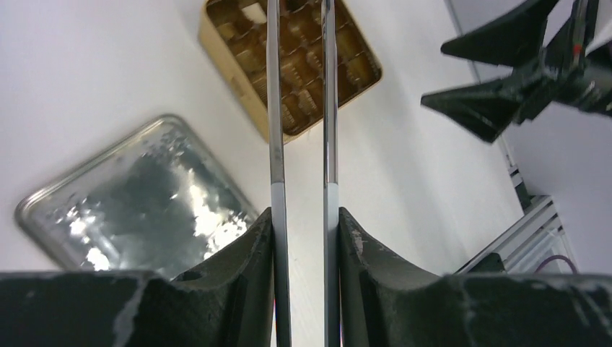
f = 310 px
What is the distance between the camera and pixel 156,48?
about 36.6 cm
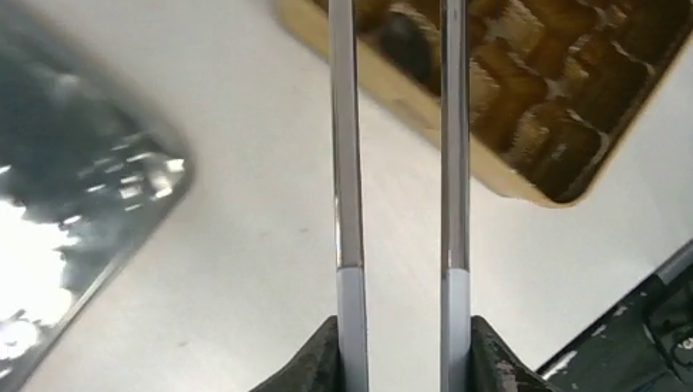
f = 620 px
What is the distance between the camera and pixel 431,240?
about 34.7 cm
